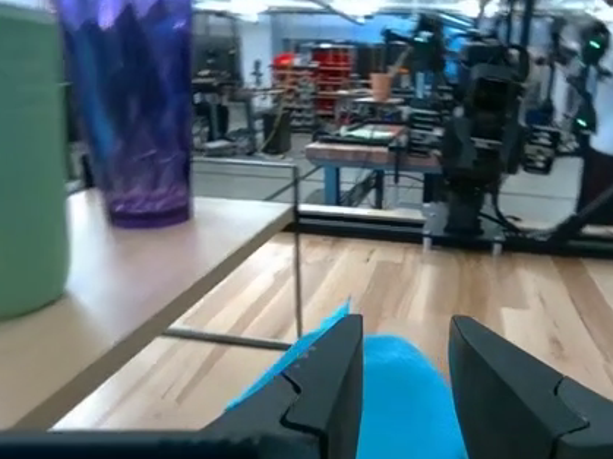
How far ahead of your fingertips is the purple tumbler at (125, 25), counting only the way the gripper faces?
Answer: 21.8 centimeters.
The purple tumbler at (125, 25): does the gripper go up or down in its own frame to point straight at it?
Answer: Up.
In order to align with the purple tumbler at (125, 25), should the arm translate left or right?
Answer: Left.
